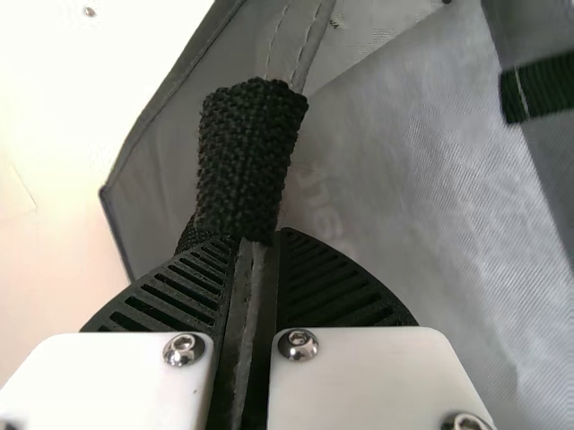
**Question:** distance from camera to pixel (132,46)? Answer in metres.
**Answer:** 0.490 m

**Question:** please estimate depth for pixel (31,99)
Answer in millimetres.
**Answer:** 432 mm

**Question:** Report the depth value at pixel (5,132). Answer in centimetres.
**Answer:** 40.8 cm

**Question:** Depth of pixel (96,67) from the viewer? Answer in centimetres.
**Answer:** 48.4 cm

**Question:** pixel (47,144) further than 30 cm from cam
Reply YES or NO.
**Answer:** YES

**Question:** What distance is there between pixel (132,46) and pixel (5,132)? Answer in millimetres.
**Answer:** 197 mm

